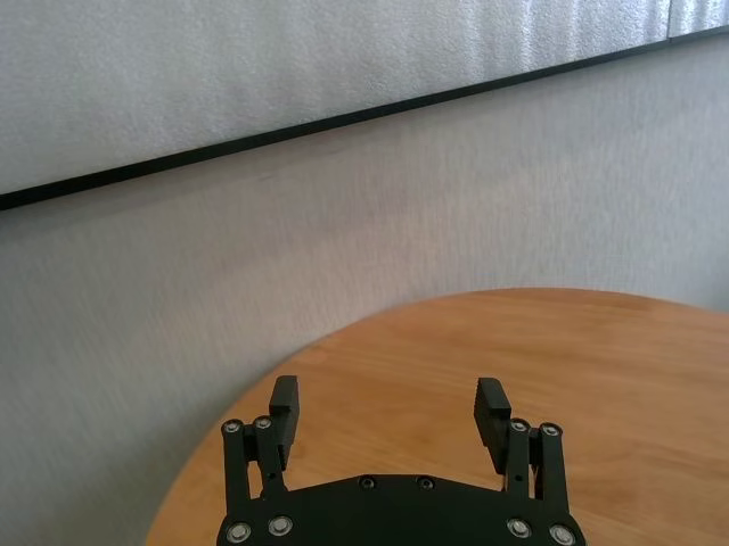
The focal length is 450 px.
> What's the camera depth reading for the surface at (48, 121)? I need it in centimetres.
32.8 cm
> Estimate how far the surface at (131, 339) lies from the surface at (505, 91) in the physical scene. I need it in centimetres.
53.5 cm
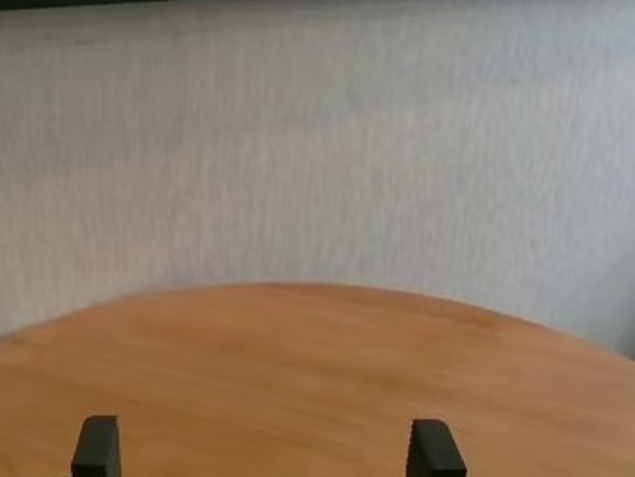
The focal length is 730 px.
> What's the camera depth reading for the surface at (395, 25)? I need it in centimetres.
74.2 cm
> Estimate how far the surface at (149, 470) lies from the surface at (563, 287) in the physical scene. I need it in centimetres.
98.8 cm
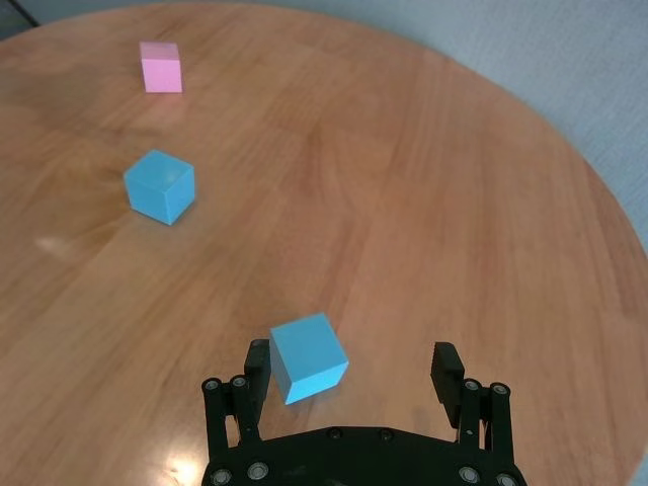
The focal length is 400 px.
> What's the camera depth reading for the surface at (241, 214)? I need it in centimetres.
28.1 cm
> Estimate how far the surface at (494, 355) lies from the surface at (69, 392) in the physical scene. I need it in centimetres.
23.5 cm
